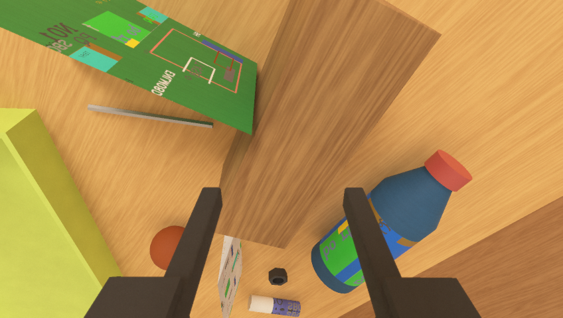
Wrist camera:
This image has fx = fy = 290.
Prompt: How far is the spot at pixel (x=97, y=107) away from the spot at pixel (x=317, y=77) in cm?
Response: 15.9

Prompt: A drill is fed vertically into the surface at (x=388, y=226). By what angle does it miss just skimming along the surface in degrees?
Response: 49

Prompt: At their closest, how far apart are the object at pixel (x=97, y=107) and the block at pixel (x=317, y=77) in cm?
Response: 1.7

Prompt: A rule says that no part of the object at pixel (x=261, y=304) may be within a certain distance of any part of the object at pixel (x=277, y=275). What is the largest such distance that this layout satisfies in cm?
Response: 4.0

